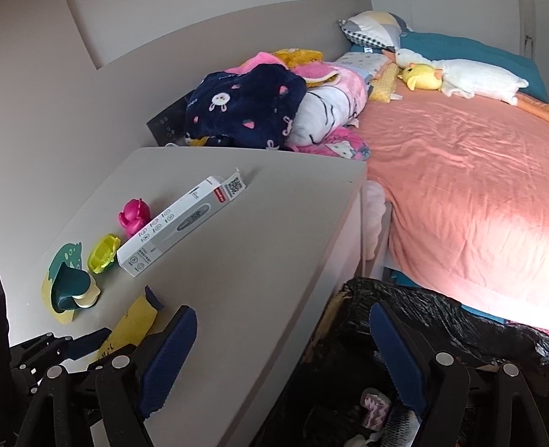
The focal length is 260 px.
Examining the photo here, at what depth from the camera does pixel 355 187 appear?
0.26 meters

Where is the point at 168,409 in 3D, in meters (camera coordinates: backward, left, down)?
(-0.150, 0.085, 0.143)

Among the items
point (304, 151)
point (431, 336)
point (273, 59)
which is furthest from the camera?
point (304, 151)

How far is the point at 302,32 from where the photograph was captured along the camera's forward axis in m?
0.93

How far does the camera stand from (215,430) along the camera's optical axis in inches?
5.34

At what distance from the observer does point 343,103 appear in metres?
0.69

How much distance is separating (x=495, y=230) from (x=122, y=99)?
958 mm

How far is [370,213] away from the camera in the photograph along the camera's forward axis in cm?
56.9

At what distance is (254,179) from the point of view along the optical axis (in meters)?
0.30

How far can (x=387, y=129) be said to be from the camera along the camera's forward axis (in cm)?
79.0

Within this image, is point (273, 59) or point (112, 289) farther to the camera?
point (273, 59)

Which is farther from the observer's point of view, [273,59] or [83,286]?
[273,59]

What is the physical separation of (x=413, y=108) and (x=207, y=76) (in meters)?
0.80

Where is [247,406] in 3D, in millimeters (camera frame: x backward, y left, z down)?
(-153, 21, 132)

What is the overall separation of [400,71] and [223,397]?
160.3 centimetres

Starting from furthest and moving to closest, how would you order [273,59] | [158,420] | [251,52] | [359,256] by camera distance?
[251,52], [273,59], [359,256], [158,420]

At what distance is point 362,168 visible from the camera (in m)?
0.27

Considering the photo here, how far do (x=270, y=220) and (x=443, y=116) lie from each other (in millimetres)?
965

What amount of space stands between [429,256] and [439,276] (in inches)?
3.91

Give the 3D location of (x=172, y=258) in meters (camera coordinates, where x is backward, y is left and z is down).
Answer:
(-0.256, 0.108, 0.036)

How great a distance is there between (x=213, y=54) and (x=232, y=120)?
0.32 m

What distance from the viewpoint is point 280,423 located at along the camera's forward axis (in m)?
0.21

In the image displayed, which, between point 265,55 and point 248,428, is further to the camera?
point 265,55
